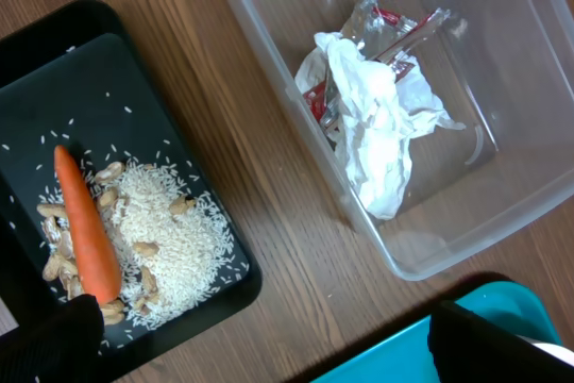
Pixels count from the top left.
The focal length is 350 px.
Query: Assuming grippers parked at each side edge of the image and the closer one picks things up, will the left gripper pick up the napkins seen at x=377, y=118?
Result: no
Query: To back away from the napkins seen at x=377, y=118, should the gripper move toward the right or left side of the image?
Result: left
